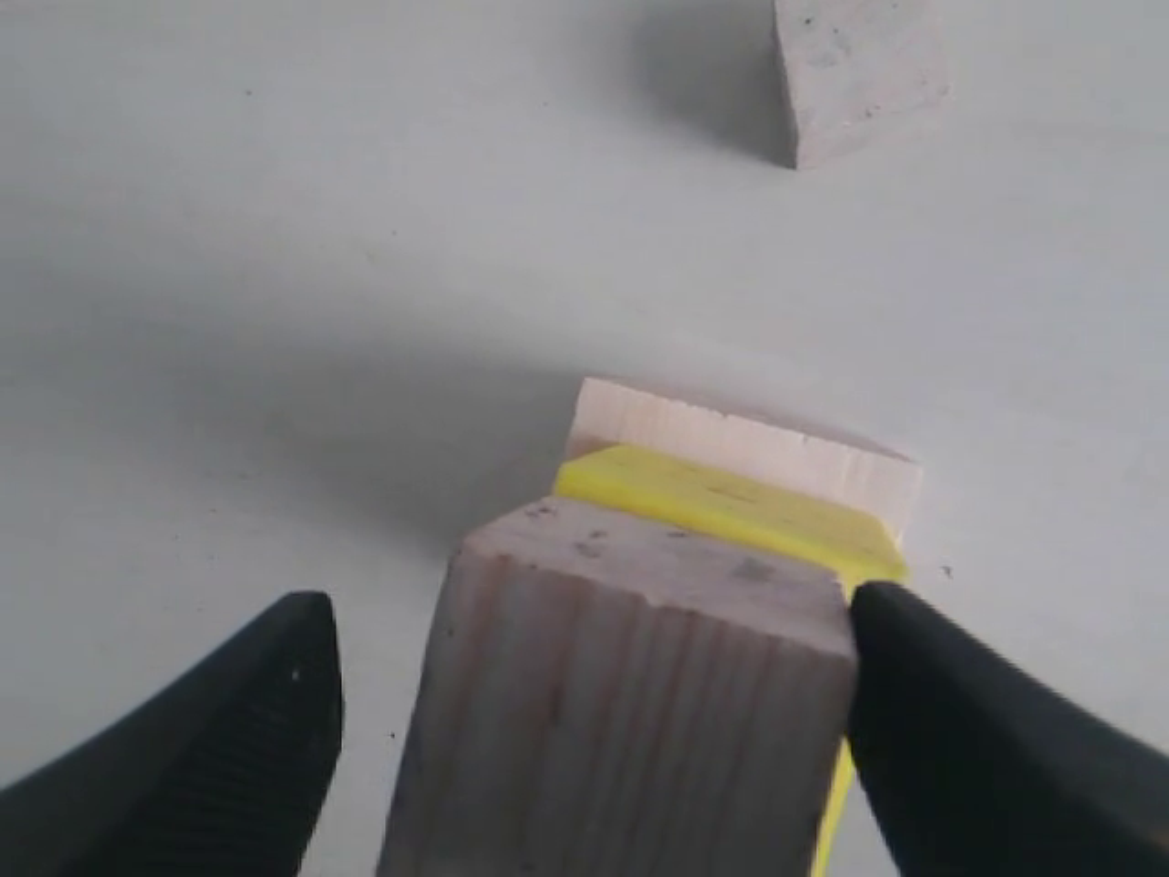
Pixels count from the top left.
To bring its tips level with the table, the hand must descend seven inches.
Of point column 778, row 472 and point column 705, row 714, point column 705, row 714 is higher.
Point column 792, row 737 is eight inches above the table.
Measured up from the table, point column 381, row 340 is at zero inches.
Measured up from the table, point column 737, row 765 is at eight inches.
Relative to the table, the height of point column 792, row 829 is eight inches.
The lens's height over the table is eleven inches.
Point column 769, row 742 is eight inches above the table.
